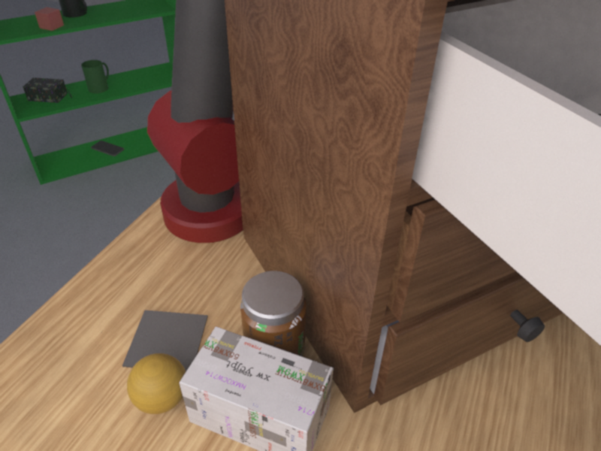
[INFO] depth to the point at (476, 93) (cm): 26.0
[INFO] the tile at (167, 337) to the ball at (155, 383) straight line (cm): 10.1
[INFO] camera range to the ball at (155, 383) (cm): 46.5
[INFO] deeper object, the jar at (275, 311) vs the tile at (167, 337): tile
